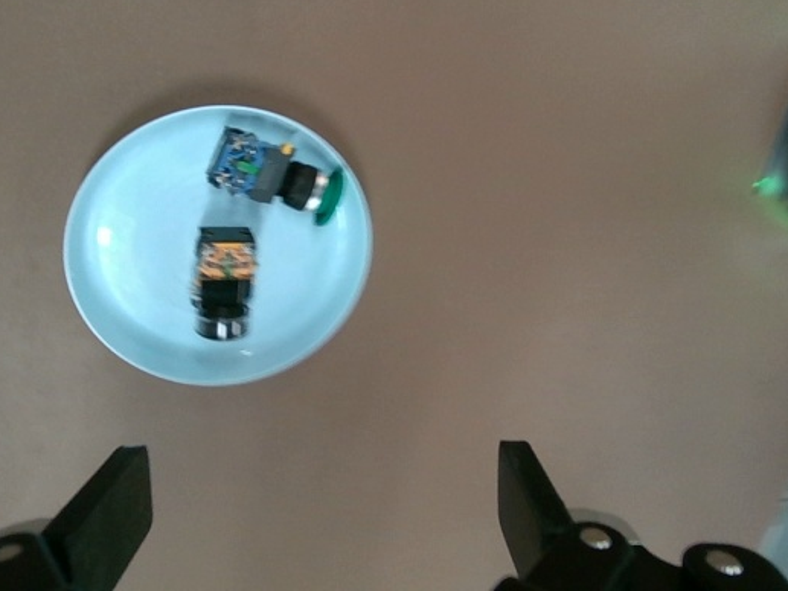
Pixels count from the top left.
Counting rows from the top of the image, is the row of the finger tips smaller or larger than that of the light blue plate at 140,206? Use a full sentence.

The row number is larger for the finger tips.

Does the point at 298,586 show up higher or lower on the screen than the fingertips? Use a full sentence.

In the 2D image, the point at 298,586 appears lower than the fingertips.

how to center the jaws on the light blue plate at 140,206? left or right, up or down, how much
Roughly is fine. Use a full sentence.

The lateral and vertical move bringing the gripper in line with the light blue plate at 140,206 is 12 centimetres left and 6 centimetres up.

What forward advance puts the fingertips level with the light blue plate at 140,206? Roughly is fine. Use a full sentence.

Measured along the approach axis, the fingertips are short of the light blue plate at 140,206 by 20 centimetres.

